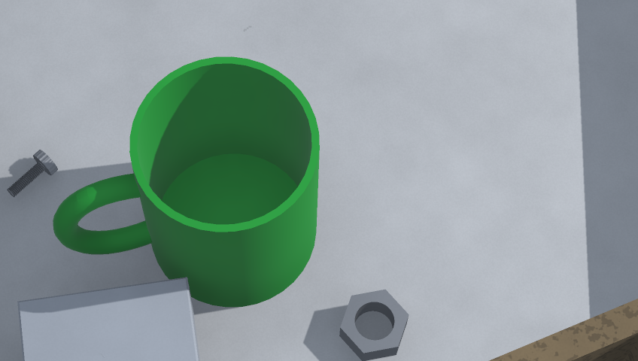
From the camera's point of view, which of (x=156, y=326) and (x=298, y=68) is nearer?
(x=156, y=326)

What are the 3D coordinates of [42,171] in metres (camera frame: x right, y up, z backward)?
(-0.122, 0.004, -0.722)

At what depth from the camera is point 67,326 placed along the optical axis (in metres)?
0.665

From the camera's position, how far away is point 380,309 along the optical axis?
70.3cm

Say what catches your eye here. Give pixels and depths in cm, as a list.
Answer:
- mug (214,173): 72.5 cm
- nut (380,305): 69.8 cm

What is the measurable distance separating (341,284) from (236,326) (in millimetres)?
49

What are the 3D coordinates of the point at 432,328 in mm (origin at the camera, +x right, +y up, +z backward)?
(49, -64, -704)

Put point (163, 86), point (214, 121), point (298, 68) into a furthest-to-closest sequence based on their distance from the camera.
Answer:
1. point (298, 68)
2. point (214, 121)
3. point (163, 86)

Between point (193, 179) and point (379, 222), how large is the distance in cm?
8.4

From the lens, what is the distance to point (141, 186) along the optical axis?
62.2cm

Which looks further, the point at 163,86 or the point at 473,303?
the point at 473,303

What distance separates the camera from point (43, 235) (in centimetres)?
71.7

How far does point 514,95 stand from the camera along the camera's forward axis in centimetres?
74.5

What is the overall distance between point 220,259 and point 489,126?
15.8 cm

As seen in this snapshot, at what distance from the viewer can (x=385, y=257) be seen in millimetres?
716

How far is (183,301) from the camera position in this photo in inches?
26.36

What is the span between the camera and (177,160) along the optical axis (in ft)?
2.327

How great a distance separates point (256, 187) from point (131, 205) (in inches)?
2.20
